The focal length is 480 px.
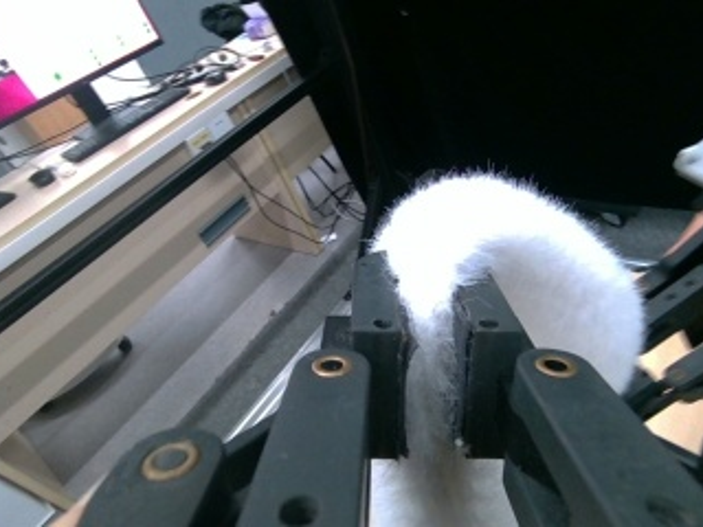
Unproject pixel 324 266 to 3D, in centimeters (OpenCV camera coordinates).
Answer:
(-10.4, 1.2, 185.8)

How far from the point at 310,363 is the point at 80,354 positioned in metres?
1.495

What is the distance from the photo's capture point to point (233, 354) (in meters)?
1.657

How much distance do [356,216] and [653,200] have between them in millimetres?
1101

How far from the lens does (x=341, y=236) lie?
197.2cm

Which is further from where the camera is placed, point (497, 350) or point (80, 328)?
point (80, 328)

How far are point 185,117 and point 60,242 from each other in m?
0.501

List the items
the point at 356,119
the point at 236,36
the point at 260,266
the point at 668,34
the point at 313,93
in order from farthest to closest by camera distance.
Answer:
the point at 236,36 > the point at 260,266 > the point at 356,119 > the point at 313,93 > the point at 668,34

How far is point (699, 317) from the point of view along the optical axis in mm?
222

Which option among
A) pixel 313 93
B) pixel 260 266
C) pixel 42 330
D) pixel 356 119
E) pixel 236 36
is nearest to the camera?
pixel 42 330

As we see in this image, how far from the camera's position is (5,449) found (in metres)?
1.386

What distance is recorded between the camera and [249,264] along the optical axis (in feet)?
6.719

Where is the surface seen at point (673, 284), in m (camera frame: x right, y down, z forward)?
(0.150, 0.010, 0.216)

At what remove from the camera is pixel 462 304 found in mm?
87

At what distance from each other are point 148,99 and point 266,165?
455 mm

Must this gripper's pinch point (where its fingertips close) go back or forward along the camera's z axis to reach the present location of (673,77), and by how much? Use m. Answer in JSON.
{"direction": "forward", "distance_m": 1.010}

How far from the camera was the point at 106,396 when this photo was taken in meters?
1.737

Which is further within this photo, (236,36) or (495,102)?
(236,36)

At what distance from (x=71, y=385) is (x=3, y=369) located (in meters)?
0.585

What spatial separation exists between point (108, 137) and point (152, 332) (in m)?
0.808

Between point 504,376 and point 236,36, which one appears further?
point 236,36

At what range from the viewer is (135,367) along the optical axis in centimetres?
179.8

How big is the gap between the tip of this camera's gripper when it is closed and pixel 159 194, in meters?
1.073

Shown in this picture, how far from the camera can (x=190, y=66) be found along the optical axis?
183.9 centimetres

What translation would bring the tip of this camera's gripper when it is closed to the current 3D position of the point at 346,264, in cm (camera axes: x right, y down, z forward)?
(-3.2, -0.4, 170.5)

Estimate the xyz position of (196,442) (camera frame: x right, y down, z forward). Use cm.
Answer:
(-1.9, 2.2, 5.9)

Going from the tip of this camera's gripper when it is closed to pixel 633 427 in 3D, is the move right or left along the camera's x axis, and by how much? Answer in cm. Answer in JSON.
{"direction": "right", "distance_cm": 2.0}
